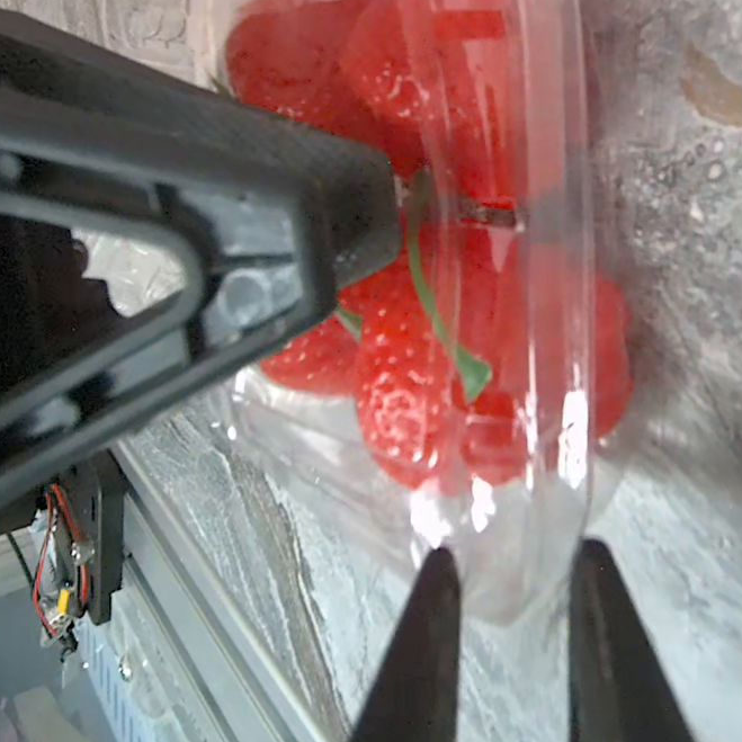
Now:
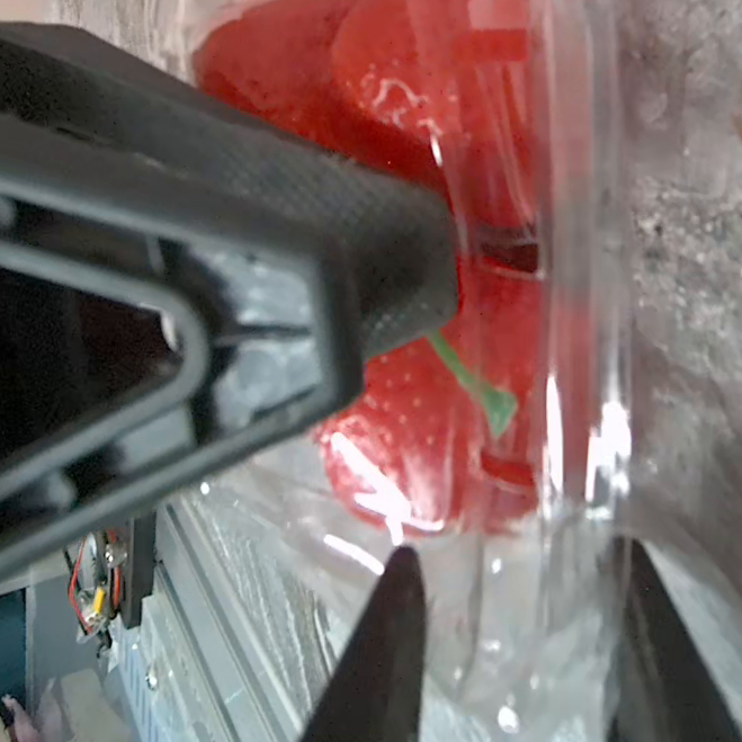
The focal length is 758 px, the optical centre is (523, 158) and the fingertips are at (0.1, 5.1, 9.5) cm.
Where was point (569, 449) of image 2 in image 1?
[547, 385]
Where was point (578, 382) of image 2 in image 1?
[555, 327]
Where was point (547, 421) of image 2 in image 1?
[528, 364]
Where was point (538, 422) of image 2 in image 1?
[520, 365]
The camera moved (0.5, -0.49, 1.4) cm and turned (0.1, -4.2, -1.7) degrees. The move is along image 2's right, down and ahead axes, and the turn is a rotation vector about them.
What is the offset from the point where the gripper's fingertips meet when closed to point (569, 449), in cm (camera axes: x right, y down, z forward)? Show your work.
Match in image 1: (547, 385)
Lens distortion: small
Without the rotation = (547, 385) rotated by (-0.1, 4.2, 1.7) degrees = (596, 389)
Shift in y = 389 − 449 = -60 px
Pixels from centre = 389 − 158 = 231 px
Depth = (focal length × move down − pixels from centre × move ahead) ÷ shift = (758 × (-0.49) − 231 × 1.4) ÷ (-60) = (-371.42 − 323.4) ÷ (-60) = -694.82 ÷ (-60) = 11.6 cm
Right of the camera ≈ 0.7 cm
Down from the camera ≈ 4.2 cm
From the fingertips = (right, down, depth) − fingertips = (0.7, 4.2, 11.6) − (0.1, 5.1, 9.5) = (0.6, -0.9, 2.1) cm
Between the fingers? no
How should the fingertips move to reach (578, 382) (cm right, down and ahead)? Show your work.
Match in image 1: (555, 327)
Lens distortion: small
Without the rotation = (555, 327) rotated by (-0.1, 4.2, 1.7) degrees = (606, 331)
Shift in y = 331 − 382 = -51 px
Pixels from centre = 331 − 158 = 173 px
Depth = (focal length × move down − pixels from centre × move ahead) ÷ shift = (758 × (-0.49) − 173 × 1.4) ÷ (-51) = (-371.42 − 242.2) ÷ (-51) = -613.62 ÷ (-51) = 12.0 cm
Right of the camera ≈ 0.9 cm
Down from the camera ≈ 3.3 cm
From the fingertips = (right, down, depth) − fingertips = (0.9, 3.3, 12.0) − (0.1, 5.1, 9.5) = (0.8, -1.8, 2.5) cm
Between the fingers? no
